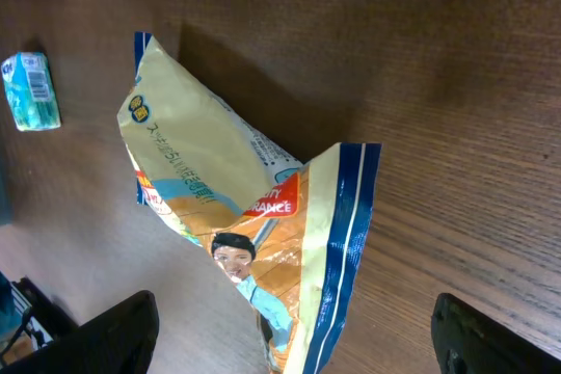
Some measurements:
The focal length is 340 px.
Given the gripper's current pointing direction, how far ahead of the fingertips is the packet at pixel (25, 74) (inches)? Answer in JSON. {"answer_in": 11.2}
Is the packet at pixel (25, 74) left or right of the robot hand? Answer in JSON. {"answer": "left"}
